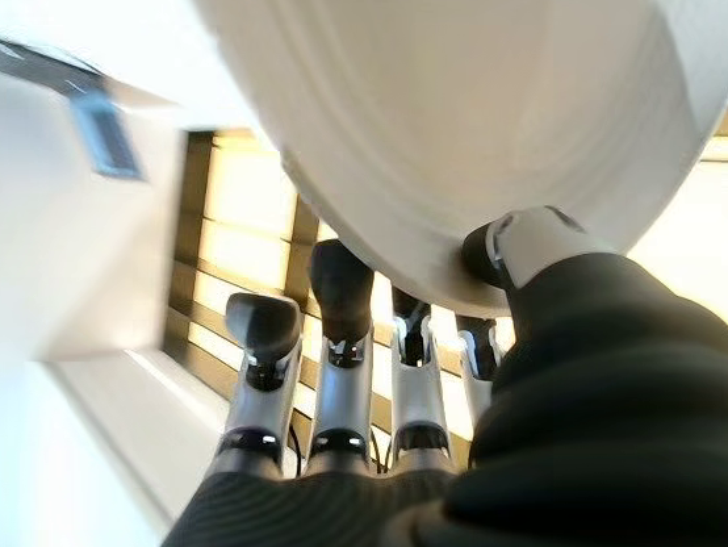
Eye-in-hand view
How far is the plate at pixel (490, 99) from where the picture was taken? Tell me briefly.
It's about 138 mm away.
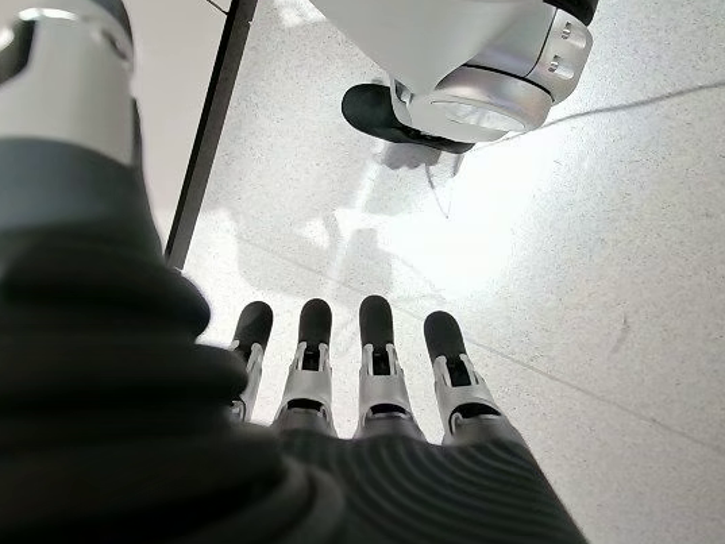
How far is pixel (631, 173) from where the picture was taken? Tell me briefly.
It's about 567 mm away.
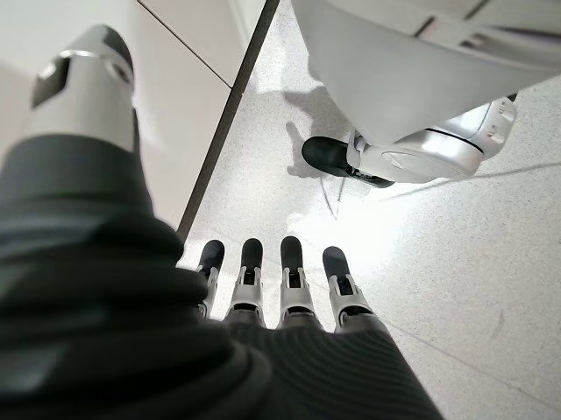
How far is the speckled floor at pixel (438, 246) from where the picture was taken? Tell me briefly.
It's about 535 mm away.
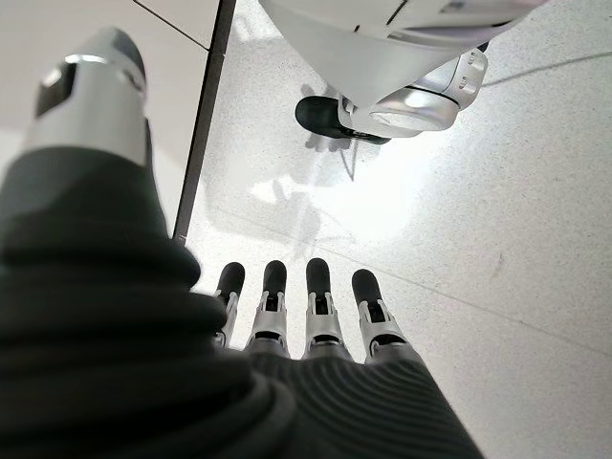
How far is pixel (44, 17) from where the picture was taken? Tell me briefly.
It's about 281 mm away.
